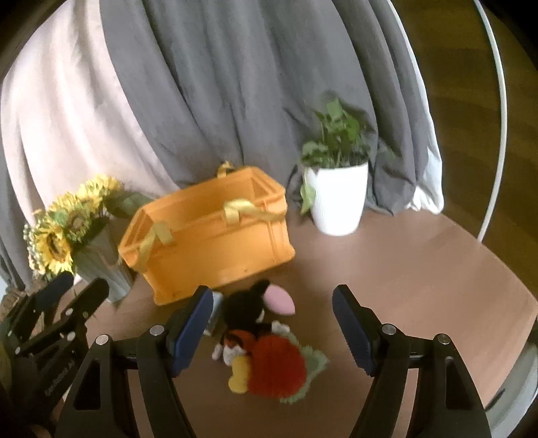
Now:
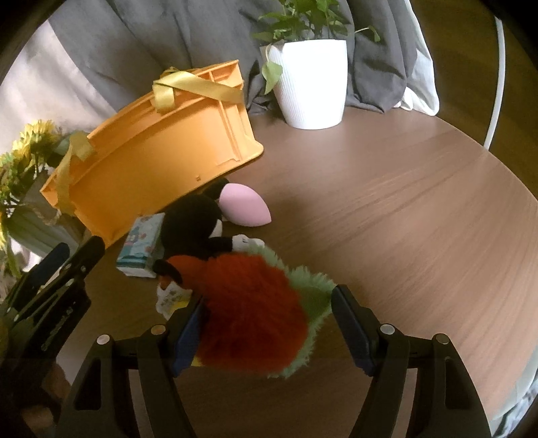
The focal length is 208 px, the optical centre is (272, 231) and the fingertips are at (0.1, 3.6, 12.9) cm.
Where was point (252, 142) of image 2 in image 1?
[288, 247]
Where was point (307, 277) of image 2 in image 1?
[311, 352]
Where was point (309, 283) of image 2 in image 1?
[311, 355]
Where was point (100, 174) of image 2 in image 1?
[172, 254]
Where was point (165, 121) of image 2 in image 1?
[230, 230]
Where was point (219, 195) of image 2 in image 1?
[264, 292]
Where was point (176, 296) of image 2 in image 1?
[238, 354]
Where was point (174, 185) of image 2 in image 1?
[227, 272]
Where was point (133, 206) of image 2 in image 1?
[192, 280]
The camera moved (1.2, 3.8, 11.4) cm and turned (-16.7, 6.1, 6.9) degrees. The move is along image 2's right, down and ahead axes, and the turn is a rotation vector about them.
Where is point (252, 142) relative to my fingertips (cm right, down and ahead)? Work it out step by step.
Same point in image 1: (288, 247)
Lens distortion: too large to triangulate
Depth ≈ 26.1 cm
Right of the camera ≈ -2.7 cm
Down from the camera ≈ -12.0 cm
From the fingertips = (right, down, depth) - fingertips = (-2.7, -12.0, 26.1) - (0.1, 3.6, 12.9) = (-2.8, -15.6, 13.2) cm
Would closing now pinch that exact spot? no
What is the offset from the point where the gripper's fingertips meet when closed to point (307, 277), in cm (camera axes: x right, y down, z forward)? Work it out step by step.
Same point in image 1: (311, 352)
Lens distortion: too large to triangulate
Depth ≈ 12.2 cm
Right of the camera ≈ 2.2 cm
Down from the camera ≈ 2.8 cm
From the fingertips = (right, down, depth) - fingertips = (2.2, 2.8, 12.2) - (0.1, 3.6, 12.9) = (2.1, -0.8, -0.7) cm
Would closing now pinch that exact spot? maybe
